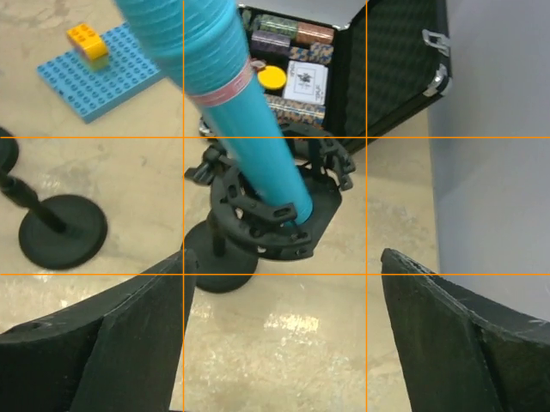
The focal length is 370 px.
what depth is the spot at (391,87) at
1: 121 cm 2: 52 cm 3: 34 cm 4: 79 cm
2
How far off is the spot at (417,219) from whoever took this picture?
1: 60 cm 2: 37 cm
1
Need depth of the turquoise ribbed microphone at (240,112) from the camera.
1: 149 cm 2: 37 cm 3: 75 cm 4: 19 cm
4
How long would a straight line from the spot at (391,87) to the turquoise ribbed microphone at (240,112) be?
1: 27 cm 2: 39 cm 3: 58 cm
2
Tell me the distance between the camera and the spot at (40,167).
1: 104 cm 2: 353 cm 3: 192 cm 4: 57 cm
4
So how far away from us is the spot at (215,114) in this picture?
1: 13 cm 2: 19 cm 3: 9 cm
2
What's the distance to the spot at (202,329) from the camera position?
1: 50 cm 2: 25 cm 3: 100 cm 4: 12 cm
1
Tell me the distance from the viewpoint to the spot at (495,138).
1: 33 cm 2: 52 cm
2
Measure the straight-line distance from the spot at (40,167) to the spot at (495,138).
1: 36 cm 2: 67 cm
2
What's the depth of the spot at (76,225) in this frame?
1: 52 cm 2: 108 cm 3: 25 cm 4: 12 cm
1
